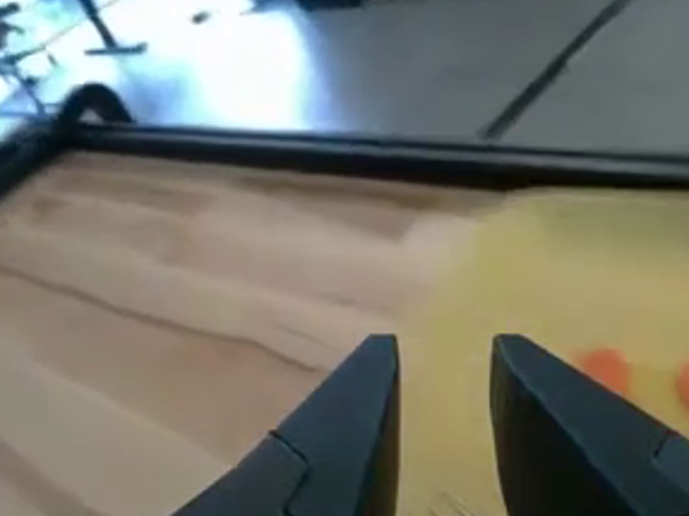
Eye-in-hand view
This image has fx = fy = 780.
(1) Say whether point (x=178, y=418) sits closer to the lens than point (x=553, y=15) does. (yes/no)
Solution: Yes.
(2) Say whether point (x=97, y=205) sits closer to the lens than point (x=426, y=325) does. (yes/no)
Solution: No.
(3) Say whether point (x=171, y=502) sits closer to the lens than point (x=423, y=34) does. (yes/no)
Solution: Yes.
(4) How far away does point (x=361, y=18) sit from the point where this was shot?
Solution: Maybe 3458 mm.
(5) Can you estimate how far point (x=178, y=418) is from point (x=426, y=325)?
Solution: I'd say 117 mm.
